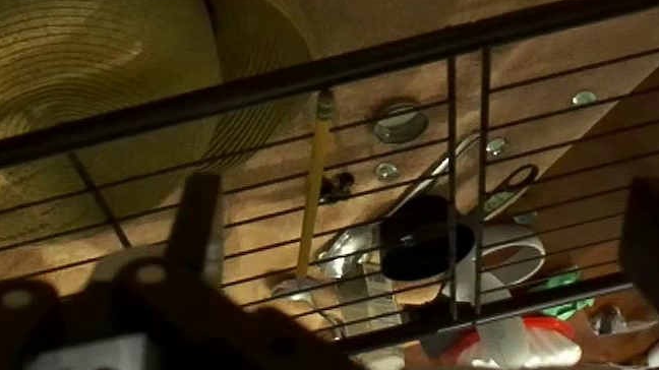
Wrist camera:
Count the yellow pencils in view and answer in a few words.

One yellow pencil

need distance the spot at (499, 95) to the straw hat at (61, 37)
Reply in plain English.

~36.0 cm

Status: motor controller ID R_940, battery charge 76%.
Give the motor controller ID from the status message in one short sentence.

The motor controller ID is R_940.

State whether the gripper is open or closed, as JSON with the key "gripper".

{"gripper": "open"}

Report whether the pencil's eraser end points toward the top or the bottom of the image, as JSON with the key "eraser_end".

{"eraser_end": "top"}

